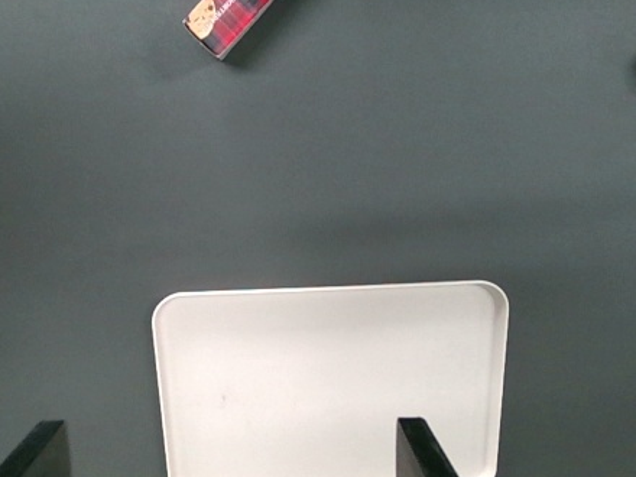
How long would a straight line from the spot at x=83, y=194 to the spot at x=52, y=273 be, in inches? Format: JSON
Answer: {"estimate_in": 3.1}
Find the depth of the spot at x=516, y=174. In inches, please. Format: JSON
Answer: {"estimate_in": 19.1}
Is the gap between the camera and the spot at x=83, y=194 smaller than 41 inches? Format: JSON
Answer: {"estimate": true}
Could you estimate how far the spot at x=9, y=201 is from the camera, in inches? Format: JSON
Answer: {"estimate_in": 17.9}
